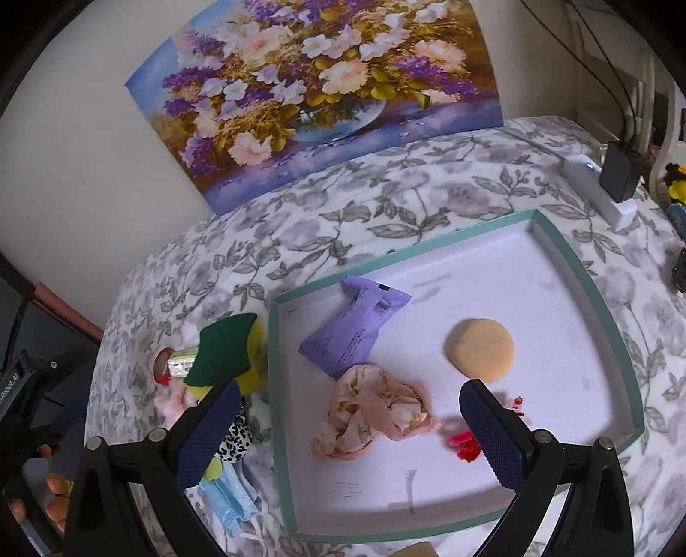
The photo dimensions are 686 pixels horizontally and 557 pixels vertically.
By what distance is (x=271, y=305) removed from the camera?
0.874 feet

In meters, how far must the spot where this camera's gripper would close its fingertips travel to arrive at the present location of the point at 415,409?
0.08

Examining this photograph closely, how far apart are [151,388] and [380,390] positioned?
384 millimetres

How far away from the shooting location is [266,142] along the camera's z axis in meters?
0.38

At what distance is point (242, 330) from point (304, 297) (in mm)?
74

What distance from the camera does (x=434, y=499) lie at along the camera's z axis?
15.0cm

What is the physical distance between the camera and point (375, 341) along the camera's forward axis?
23.5cm

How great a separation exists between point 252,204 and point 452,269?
0.40 metres

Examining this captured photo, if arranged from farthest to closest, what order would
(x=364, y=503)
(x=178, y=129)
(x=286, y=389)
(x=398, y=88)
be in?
(x=178, y=129) → (x=398, y=88) → (x=286, y=389) → (x=364, y=503)

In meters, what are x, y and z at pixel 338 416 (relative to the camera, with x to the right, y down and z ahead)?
(-0.007, 0.086, 0.186)

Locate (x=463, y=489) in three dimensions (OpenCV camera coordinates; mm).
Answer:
(87, 140, 147)

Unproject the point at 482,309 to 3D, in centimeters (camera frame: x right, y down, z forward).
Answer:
(11.8, 0.7, 21.0)

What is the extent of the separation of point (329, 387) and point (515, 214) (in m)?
0.24

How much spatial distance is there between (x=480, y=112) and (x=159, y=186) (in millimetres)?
698

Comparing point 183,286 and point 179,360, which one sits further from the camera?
point 183,286

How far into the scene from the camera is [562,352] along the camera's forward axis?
162mm

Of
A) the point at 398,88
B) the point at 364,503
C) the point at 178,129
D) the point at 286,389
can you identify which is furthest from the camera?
the point at 178,129

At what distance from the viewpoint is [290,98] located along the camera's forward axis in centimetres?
32.3

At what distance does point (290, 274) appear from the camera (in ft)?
1.06

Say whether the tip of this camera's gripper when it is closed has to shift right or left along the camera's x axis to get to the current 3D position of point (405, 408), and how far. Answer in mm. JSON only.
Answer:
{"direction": "right", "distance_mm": 41}

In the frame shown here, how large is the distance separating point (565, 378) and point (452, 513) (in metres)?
0.14

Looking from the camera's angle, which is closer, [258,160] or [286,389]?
[286,389]

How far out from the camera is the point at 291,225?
0.37 metres

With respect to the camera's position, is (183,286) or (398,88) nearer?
(398,88)

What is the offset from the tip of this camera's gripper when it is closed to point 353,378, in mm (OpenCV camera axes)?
(4, 24, 72)

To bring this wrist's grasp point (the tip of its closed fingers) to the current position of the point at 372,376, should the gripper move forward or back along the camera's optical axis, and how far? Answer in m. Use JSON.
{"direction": "forward", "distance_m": 0.070}

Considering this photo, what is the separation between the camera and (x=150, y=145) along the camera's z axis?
14.92 inches
